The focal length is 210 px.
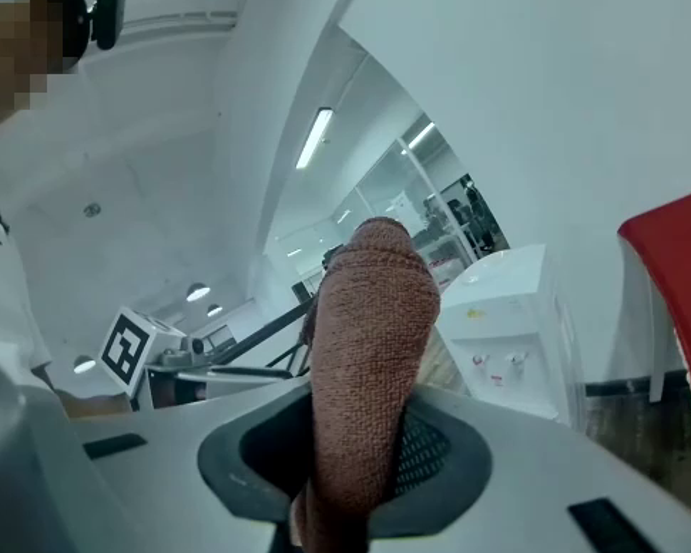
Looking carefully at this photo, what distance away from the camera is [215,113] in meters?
2.002

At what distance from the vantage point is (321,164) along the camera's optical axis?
3641mm

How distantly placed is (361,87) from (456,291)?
295.4 cm

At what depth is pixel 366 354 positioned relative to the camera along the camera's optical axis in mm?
74

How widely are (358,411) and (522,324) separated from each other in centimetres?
49.1

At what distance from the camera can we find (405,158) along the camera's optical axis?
284.7 cm

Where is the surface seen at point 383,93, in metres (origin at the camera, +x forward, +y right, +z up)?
(2.387, 0.529, 2.512)

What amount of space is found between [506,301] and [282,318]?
1335mm

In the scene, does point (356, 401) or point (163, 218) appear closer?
point (356, 401)

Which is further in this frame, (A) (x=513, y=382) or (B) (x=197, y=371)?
(A) (x=513, y=382)

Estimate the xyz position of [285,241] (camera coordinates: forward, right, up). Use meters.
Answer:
(4.341, -1.242, 0.722)

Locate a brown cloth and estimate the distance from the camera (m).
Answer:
[371,318], 0.077 m

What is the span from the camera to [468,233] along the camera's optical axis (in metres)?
3.059

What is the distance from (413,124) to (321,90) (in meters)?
1.880

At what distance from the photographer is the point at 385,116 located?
258.9cm

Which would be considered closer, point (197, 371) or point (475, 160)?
point (197, 371)

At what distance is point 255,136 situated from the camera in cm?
163.0

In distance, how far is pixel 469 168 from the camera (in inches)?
26.92
